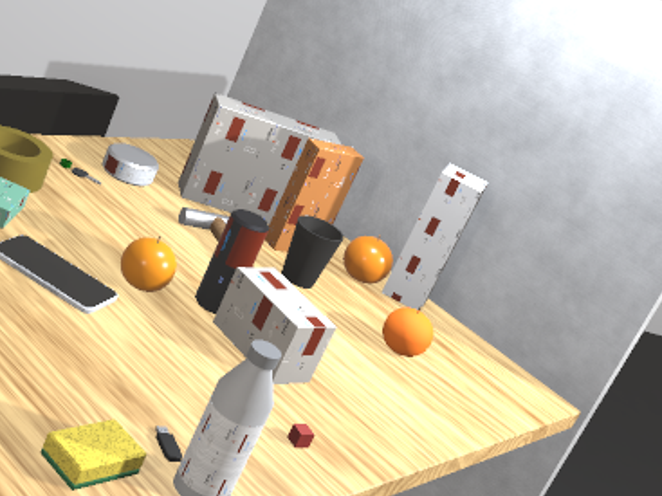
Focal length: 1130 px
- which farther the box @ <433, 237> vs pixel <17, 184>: box @ <433, 237>
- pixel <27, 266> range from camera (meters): 1.35
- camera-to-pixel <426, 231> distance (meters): 1.73
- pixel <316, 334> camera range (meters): 1.37
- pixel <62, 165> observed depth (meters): 1.68
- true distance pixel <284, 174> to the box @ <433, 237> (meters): 0.25
